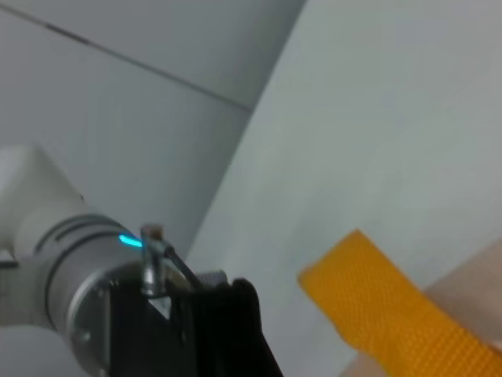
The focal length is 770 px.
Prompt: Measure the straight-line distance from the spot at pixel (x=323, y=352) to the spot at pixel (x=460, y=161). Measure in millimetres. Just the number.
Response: 169

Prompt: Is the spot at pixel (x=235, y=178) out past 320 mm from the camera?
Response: Yes.

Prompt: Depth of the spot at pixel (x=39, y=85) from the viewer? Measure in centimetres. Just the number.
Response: 73.7

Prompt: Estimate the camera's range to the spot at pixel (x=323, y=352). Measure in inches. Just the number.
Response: 22.0

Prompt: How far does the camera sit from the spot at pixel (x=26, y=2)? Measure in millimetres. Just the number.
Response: 703

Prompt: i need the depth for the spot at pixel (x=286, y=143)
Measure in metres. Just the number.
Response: 0.687

